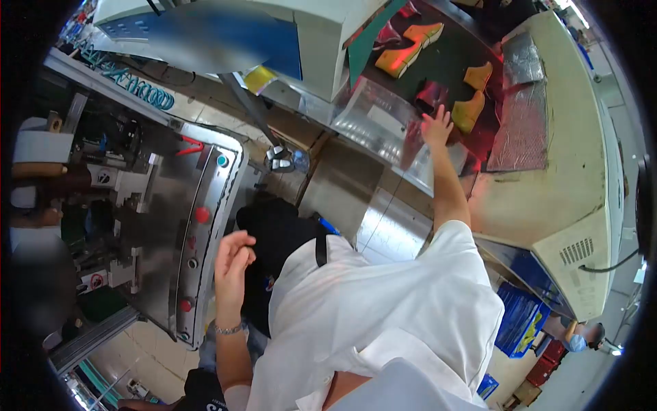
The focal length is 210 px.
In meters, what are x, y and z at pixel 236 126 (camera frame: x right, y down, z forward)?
(-0.666, -0.580, 1.291)

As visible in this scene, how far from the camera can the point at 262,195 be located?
3.620 feet

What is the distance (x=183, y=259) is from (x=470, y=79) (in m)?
1.28

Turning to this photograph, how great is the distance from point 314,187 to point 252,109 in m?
0.67

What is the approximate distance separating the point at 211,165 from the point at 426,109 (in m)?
0.68

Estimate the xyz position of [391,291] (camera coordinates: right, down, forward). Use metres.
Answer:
(0.076, 0.105, 0.244)

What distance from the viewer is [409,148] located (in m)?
0.71

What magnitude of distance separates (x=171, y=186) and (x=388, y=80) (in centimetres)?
79.1

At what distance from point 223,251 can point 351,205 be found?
45.55 inches

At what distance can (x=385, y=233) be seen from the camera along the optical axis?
4.821 ft

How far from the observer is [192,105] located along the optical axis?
1255mm

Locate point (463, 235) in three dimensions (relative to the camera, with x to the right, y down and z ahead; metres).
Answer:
(0.215, 0.043, 0.293)

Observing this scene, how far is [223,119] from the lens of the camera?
130.0 centimetres

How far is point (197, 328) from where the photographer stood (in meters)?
0.48

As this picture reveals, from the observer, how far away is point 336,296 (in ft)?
0.96

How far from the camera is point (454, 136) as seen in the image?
650mm

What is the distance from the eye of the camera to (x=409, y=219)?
147.0 cm
